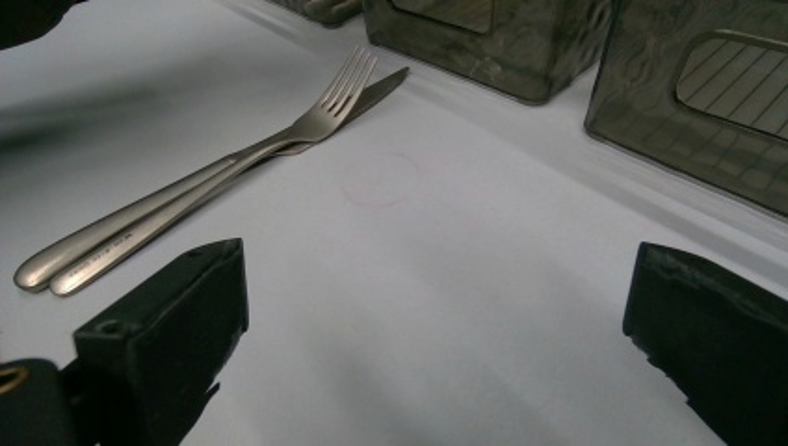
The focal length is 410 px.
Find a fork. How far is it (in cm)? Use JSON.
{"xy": [318, 123], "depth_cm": 23.1}
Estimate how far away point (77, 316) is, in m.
0.17
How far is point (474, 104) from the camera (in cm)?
23.1
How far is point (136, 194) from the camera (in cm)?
21.7
